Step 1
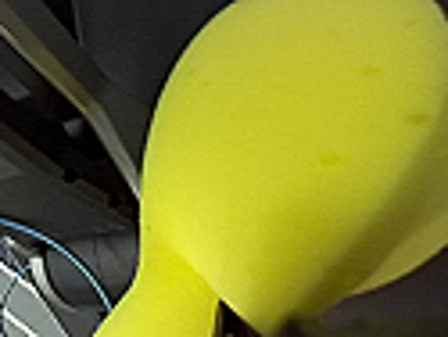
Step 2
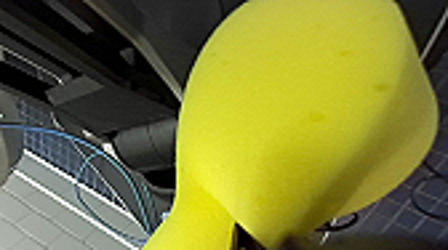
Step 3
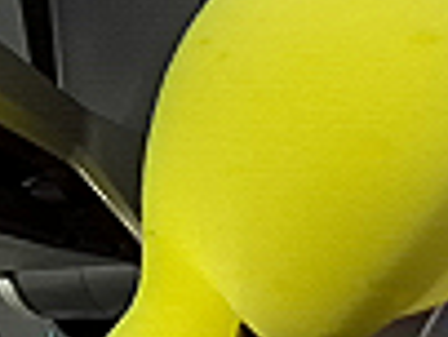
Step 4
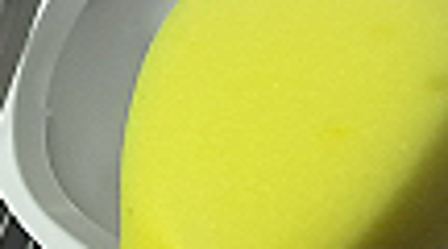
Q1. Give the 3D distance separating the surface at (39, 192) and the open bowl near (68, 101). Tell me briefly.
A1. roughly 142 mm

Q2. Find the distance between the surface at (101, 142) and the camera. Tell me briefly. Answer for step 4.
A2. It's 514 mm away.

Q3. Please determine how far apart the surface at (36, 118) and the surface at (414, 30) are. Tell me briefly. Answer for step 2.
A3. About 1241 mm apart.

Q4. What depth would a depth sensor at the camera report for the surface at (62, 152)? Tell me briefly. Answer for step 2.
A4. 1003 mm, roughly.

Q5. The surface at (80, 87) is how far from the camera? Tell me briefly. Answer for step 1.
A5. Roughly 183 mm.

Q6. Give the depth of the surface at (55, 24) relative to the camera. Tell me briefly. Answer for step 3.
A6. The depth is 400 mm.

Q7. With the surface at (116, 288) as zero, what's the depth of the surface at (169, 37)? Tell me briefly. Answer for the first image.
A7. Estimated 76 mm.

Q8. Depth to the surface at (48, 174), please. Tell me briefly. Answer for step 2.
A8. The surface at (48, 174) sits about 1015 mm away.

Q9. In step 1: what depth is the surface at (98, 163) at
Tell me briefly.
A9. It's roughly 186 mm from the lens.

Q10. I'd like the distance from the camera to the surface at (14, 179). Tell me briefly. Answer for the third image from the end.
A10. It's about 960 mm away.

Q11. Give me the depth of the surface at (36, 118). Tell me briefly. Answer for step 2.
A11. Looks like 993 mm.

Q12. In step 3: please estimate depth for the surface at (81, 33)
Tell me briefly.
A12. Approximately 391 mm.

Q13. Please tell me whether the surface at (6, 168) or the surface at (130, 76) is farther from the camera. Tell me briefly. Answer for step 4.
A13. The surface at (130, 76) sits farther back.

